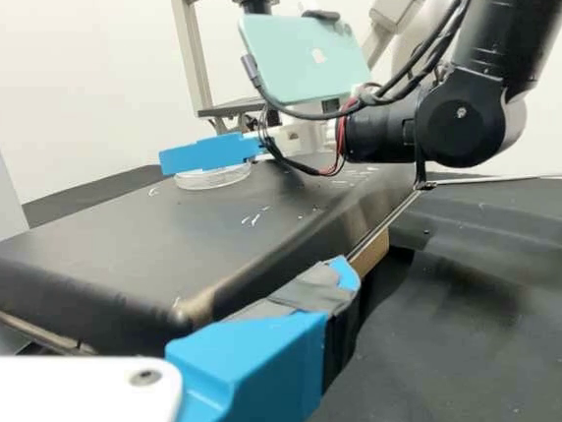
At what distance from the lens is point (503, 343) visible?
1.087 feet

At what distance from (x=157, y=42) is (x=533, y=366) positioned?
107.0 centimetres

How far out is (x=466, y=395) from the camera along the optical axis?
29.0 cm

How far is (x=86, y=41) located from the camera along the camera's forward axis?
3.779 feet

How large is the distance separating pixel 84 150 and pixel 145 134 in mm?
167

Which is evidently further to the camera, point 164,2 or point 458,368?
point 164,2

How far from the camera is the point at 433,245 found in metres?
0.502

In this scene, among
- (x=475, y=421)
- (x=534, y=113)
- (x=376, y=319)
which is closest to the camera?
(x=475, y=421)

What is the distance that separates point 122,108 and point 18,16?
0.313 m

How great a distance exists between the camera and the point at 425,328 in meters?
0.363

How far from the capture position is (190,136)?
1160 mm

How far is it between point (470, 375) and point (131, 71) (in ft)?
3.724

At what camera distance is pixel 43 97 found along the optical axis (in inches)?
42.30

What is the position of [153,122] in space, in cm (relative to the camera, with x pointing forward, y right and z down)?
(120.9, -34.8, -24.1)

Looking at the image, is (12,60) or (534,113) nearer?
(534,113)

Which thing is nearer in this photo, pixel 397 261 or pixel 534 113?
pixel 397 261

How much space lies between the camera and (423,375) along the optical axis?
12.31 inches

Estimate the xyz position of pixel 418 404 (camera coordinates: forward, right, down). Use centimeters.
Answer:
(28.8, 9.0, 12.7)

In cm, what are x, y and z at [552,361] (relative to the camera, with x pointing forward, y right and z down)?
(30.8, 18.8, 10.4)

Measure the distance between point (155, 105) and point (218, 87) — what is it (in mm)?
228

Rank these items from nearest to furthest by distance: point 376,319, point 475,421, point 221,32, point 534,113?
point 475,421
point 376,319
point 534,113
point 221,32

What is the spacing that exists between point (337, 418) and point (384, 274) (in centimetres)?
19.6

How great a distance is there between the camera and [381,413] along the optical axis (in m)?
0.286
